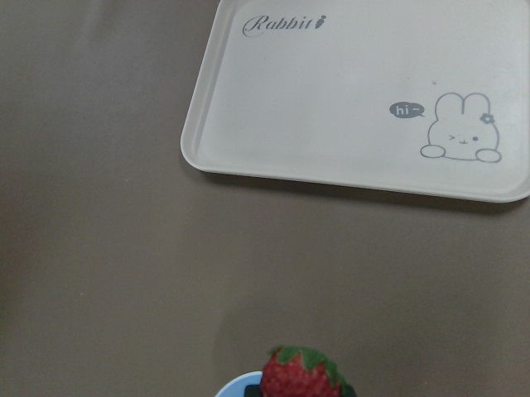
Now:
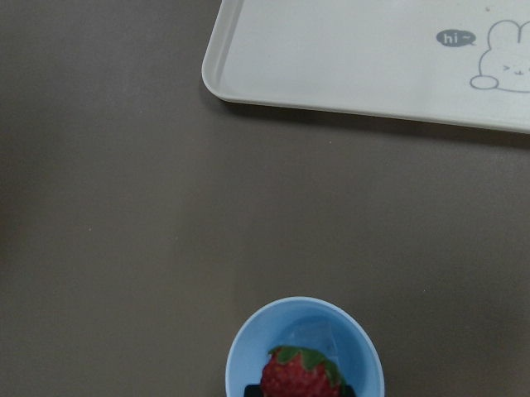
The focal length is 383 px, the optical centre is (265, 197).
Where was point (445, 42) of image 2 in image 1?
[397, 114]
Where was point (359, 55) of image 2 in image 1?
[322, 126]
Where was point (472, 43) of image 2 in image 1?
[421, 114]
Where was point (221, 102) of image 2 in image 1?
[199, 171]
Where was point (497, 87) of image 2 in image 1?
[444, 155]
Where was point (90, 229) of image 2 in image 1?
[82, 294]
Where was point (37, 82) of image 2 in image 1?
[31, 152]
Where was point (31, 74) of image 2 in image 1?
[25, 144]
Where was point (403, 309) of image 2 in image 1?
[367, 366]
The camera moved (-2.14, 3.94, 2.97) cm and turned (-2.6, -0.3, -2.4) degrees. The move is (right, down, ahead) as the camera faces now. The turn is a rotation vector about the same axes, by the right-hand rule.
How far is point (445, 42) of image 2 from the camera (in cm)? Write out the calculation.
Match in image 1: (397, 114)
Lens distortion: small
Without the rotation = (397, 114) rotated by (2.6, 0.3, 2.4) degrees = (404, 101)
Disparity in y = 101 - 42 = 59 px
Pixels from centre = 101 - 197 = -96 px
Depth = (focal length * move down - pixels from centre * move ahead) / disparity = (383 * 3.94 - (-96) * 2.97) / 59 = (1509.02 - (-285.12)) / 59 = 1794.14 / 59 = 30.4 cm
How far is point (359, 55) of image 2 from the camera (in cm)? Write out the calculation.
Match in image 1: (322, 126)
Lens distortion: small
Without the rotation = (322, 126) rotated by (2.6, 0.3, 2.4) degrees = (328, 110)
Disparity in y = 110 - 55 = 55 px
Pixels from centre = 110 - 197 = -87 px
Depth = (focal length * move down - pixels from centre * move ahead) / disparity = (383 * 3.94 - (-87) * 2.97) / 55 = (1509.02 - (-258.39)) / 55 = 1767.41 / 55 = 32.1 cm
